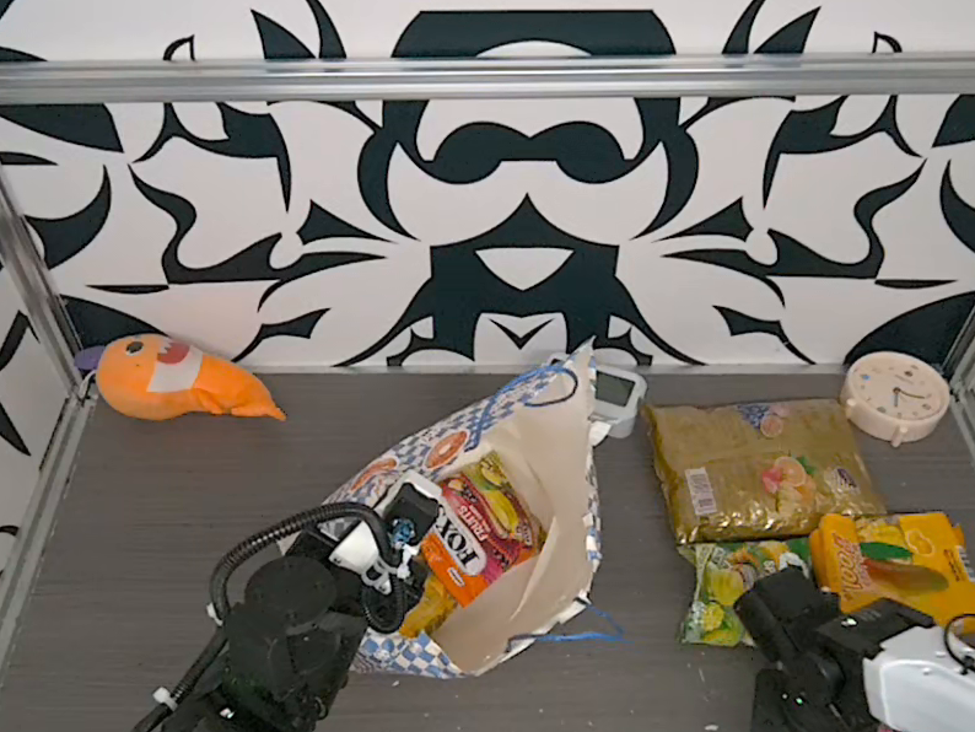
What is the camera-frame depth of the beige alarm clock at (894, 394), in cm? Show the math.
Actual size ≈ 13.1 cm
Edges: (858, 358), (931, 431)
Apparent size = √((931 - 858)² + (431 - 358)²) = 103 px
Focal length ≈ 930 px
Depth = focal length · actual size / apparent size = 930 · 13.1 / 103 = 118.3 cm
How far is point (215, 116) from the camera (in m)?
1.00
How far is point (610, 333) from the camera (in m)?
1.25
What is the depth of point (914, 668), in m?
0.59
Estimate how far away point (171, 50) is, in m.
0.95
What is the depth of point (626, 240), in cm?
113.8
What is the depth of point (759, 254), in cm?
115.5
